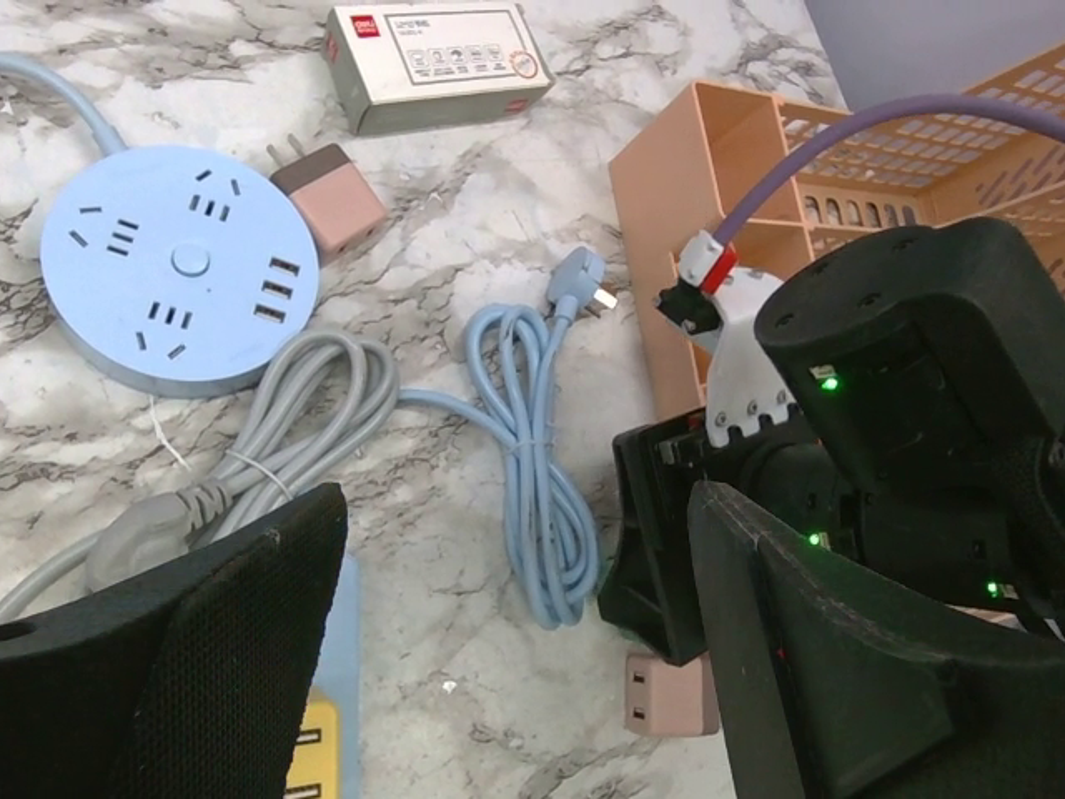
### In photo terms, if a rope tied to the light blue power strip is pulled leftwards, does the light blue power strip move toward the centre or away from the centre?
away from the centre

### With image rows numbered from the top starting at zero, is the row number of the light blue power strip smaller than that of the round blue socket?
no

